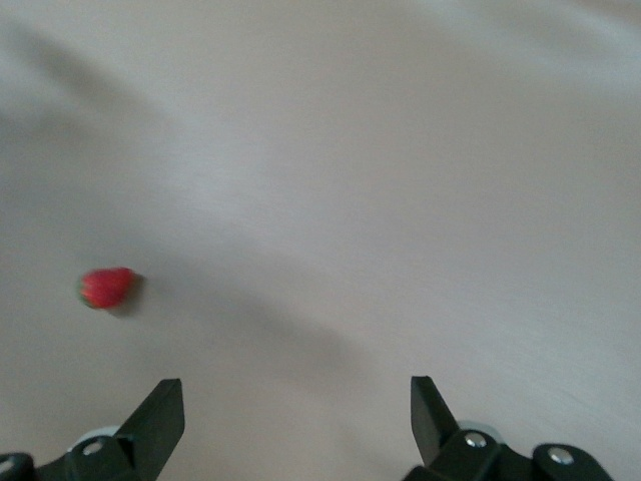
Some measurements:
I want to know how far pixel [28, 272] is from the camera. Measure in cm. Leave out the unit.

31.9

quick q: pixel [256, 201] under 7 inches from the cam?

Nope

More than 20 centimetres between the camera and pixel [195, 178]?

Yep

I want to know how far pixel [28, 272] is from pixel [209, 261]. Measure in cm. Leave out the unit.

15.7

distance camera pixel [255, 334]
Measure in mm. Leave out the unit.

287

